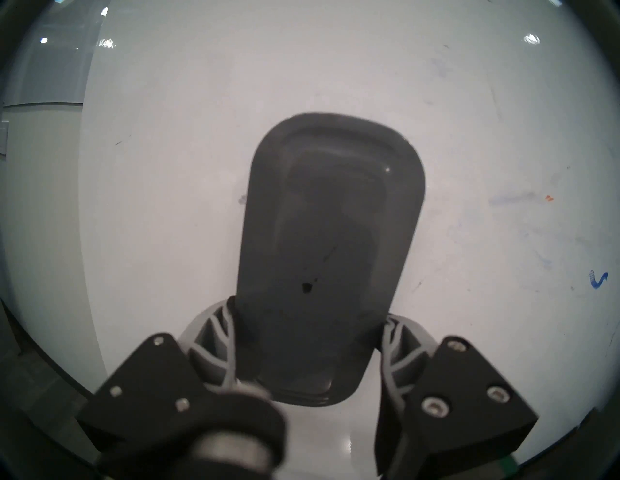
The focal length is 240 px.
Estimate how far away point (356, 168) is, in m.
0.08
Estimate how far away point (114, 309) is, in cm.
14.0
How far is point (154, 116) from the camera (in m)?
0.10
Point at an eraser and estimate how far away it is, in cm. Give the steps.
Pixel: (330, 247)
Endpoints: (240, 248), (401, 272)
Size in the image = sqrt((401 - 240)**2 + (272 - 248)**2) = 163 px
True size ~ 6.4 cm
Depth = focal length * true size / size in the image = 240 * 6.4 / 163 = 9.4 cm
